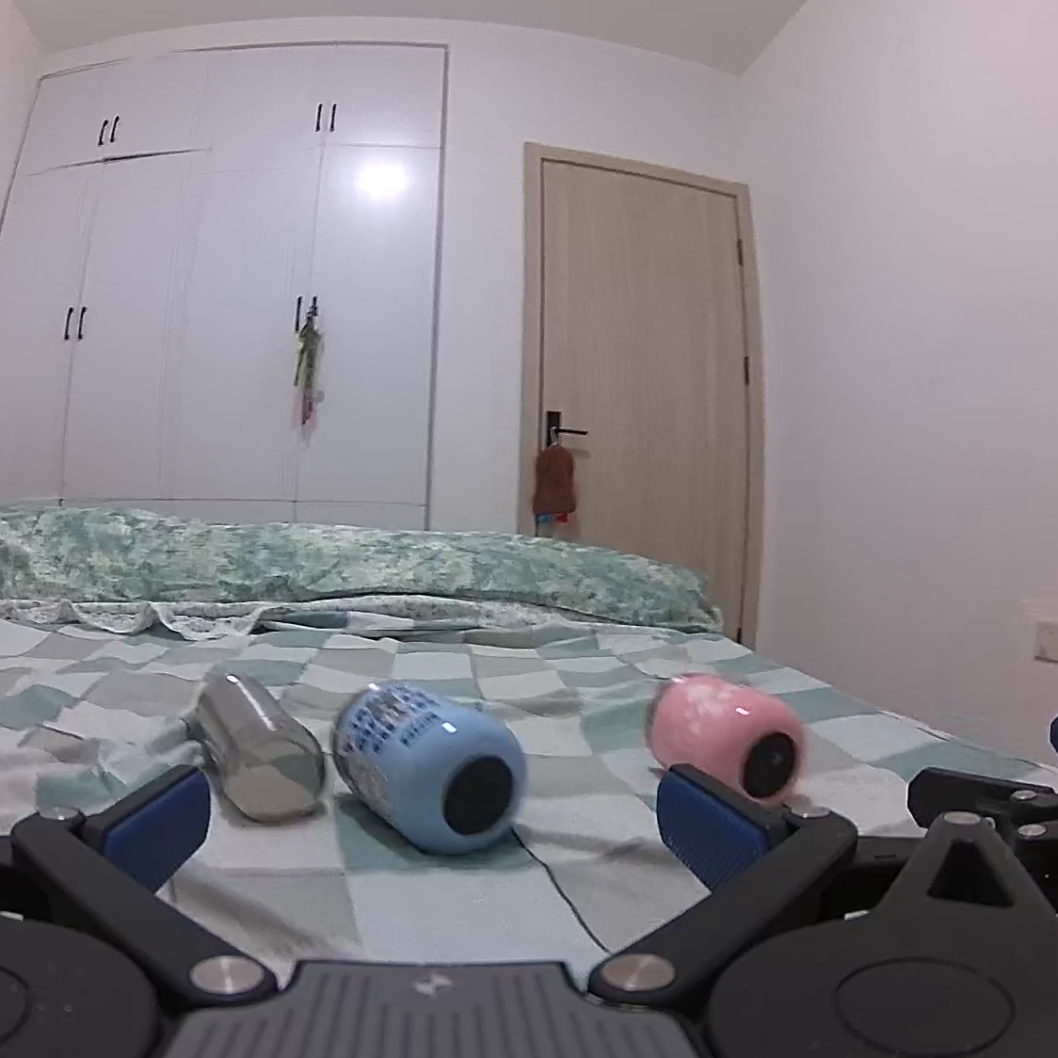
With x counting up from the image's left edge, would assigning the pink cup at (727, 737)'s x to the blue cup at (430, 765) by mistake give an x that is too small or too large?
A: too large B: too small
=> A: too large
If a scanner read the photo column by column starting from the right, which would it reach first: the steel cup at (261, 761) or the blue cup at (430, 765)?
A: the steel cup B: the blue cup
=> B: the blue cup
